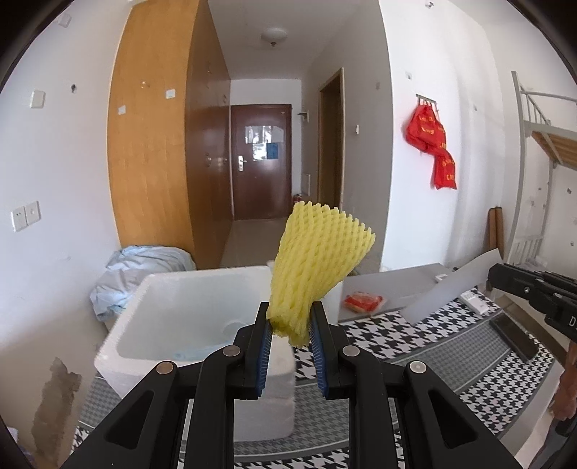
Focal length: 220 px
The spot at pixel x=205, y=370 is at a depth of 6 cm.
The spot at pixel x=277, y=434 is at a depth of 19 cm.
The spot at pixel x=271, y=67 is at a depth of 244 cm.
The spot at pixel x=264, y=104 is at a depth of 308 cm.
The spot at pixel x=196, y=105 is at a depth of 120 cm.
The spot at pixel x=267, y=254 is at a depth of 249 cm.
